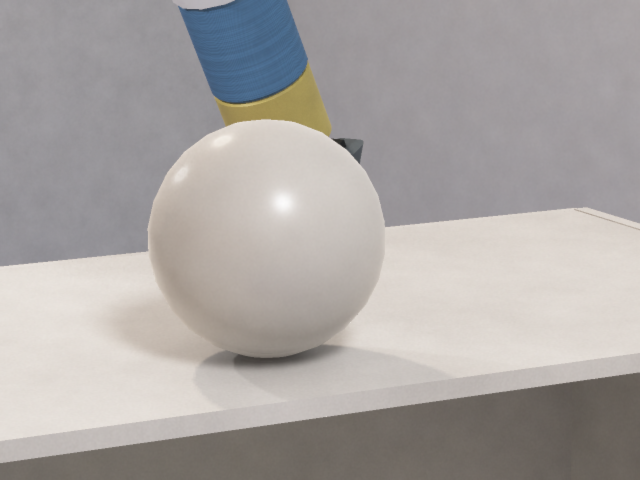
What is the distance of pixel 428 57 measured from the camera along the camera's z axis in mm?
3946

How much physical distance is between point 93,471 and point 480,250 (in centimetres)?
15.7

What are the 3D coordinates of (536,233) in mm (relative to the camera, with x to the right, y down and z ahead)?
(79, -2, 760)

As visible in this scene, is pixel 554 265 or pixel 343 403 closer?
pixel 343 403

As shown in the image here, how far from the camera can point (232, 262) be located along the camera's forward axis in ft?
1.83

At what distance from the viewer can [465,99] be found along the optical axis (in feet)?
12.70

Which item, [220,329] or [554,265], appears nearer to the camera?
[220,329]

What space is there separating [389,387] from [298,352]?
3.6 cm

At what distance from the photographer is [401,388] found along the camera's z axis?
1.840ft

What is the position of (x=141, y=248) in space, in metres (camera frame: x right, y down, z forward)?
(-0.358, 0.017, 4.201)

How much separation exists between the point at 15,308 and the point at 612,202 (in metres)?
2.99

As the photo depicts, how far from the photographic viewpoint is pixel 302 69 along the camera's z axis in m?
1.33

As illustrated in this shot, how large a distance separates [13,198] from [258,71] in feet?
9.06

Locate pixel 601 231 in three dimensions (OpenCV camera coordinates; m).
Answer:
(0.102, -0.003, 0.762)

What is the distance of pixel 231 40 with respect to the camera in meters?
1.29

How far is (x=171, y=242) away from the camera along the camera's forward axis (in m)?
0.57

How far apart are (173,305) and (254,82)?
0.74 metres

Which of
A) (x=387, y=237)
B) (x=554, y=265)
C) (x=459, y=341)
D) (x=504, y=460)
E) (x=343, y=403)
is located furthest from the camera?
(x=504, y=460)

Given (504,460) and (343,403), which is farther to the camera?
(504,460)

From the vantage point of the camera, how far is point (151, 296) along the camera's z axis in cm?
66.7

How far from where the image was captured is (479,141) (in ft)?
12.65

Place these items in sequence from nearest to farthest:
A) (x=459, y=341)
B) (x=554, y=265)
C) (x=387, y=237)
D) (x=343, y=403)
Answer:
1. (x=343, y=403)
2. (x=459, y=341)
3. (x=554, y=265)
4. (x=387, y=237)
